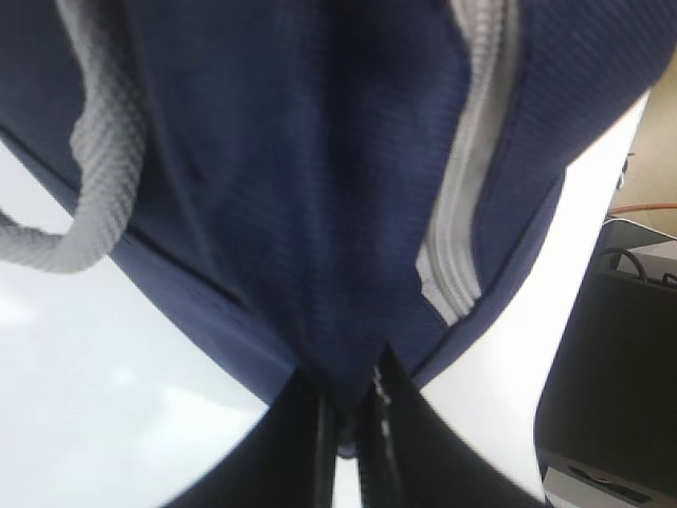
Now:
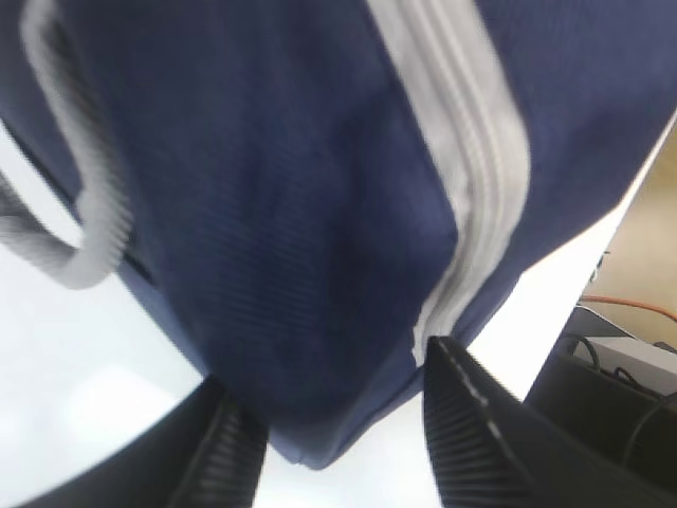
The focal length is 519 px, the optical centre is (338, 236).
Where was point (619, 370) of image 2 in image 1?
[667, 277]
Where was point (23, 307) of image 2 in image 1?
[42, 333]
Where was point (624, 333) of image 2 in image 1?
[667, 238]
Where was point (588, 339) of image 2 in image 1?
[630, 250]
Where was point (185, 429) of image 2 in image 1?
on the gripper
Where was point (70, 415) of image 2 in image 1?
[110, 429]
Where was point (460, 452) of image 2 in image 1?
on the gripper
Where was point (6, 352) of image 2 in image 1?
[36, 381]
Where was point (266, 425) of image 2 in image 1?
on the gripper
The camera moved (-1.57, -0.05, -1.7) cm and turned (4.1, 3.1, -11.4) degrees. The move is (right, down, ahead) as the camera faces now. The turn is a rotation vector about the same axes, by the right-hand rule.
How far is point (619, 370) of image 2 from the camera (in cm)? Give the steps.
In image 1: (667, 277)
Lens distortion: small
Without the rotation = (667, 277) rotated by (-4.1, -3.1, 11.4) degrees = (615, 373)
Disparity in x = 615 - 619 = -4 px, too small to triangulate
Estimated depth ≈ 96.4 cm
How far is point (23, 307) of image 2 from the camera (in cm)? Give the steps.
In image 1: (42, 333)
Lens distortion: small
Without the rotation = (42, 333) rotated by (-4.1, -3.1, 11.4) degrees = (-18, 309)
Disparity in x = -18 - 23 = -41 px
Pixels from centre = -18 - 338 = -356 px
Depth = (focal length × move right - pixels from centre × move ahead) / disparity = (519 × (-1.57) - (-356) × (-1.7)) / (-41) = (-814.83 - 605.2) / (-41) = -1420.03 / (-41) = 34.6 cm
